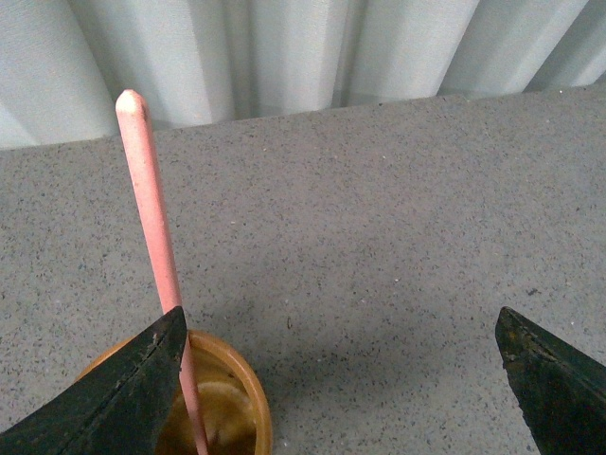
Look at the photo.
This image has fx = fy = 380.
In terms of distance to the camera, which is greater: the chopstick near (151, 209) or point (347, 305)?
point (347, 305)

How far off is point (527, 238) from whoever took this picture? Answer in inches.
approximately 13.3 in

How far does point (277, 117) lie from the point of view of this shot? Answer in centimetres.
approximately 38.5 cm

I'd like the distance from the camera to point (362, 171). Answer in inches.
approximately 14.1 in

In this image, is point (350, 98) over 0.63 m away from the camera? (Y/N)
N

